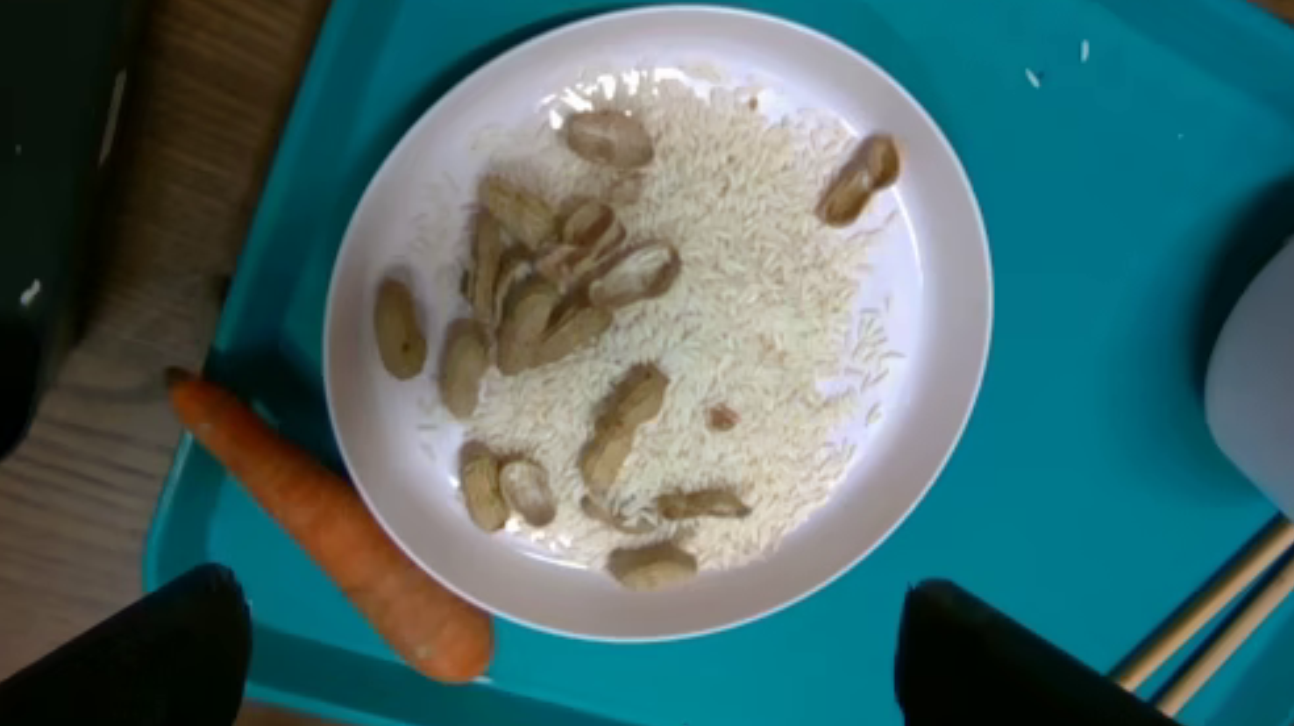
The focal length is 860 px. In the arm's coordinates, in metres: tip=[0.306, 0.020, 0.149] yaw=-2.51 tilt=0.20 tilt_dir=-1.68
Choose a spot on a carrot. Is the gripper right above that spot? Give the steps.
Carrot: pixel (435, 627)
Where the gripper would land: (502, 277)
Offset right in the picture ≈ -0.022 m
Offset up in the picture ≈ -0.100 m
Picture right, in the arm's axes = (cos(yaw), sin(yaw)) = (cos(-2.51), sin(-2.51)) = (-0.807, -0.590)
Picture up, in the arm's axes = (-sin(yaw), cos(yaw)) = (0.590, -0.807)
Move = offset right * picture right + offset up * picture up = -0.022 * (-0.807, -0.590) + (-0.100) * (0.590, -0.807) = (-0.041, 0.094) m
Goal = tip + move = (0.306, 0.020) + (-0.041, 0.094) = (0.265, 0.114) m
Length of the move = sqrt((-0.041)^2 + 0.094^2) = 0.103 m
Lined up (within 0.02 m)? 0.103 >= 0.02, so no
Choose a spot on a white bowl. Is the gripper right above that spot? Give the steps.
White bowl: pixel (558, 598)
Where the gripper would land: (502, 277)
Offset right in the picture ≈ 0.015 m
Offset up in the picture ≈ -0.103 m
Picture right, in the arm's axes = (cos(yaw), sin(yaw)) = (cos(-2.51), sin(-2.51)) = (-0.807, -0.590)
Picture up, in the arm's axes = (-sin(yaw), cos(yaw)) = (0.590, -0.807)
Move = offset right * picture right + offset up * picture up = 0.015 * (-0.807, -0.590) + (-0.103) * (0.590, -0.807) = (-0.073, 0.074) m
Goal = tip + move = (0.306, 0.020) + (-0.073, 0.074) = (0.233, 0.094) m
Length of the move = sqrt((-0.073)^2 + 0.074^2) = 0.104 m
Lined up (within 0.02 m)? 0.104 >= 0.02, so no
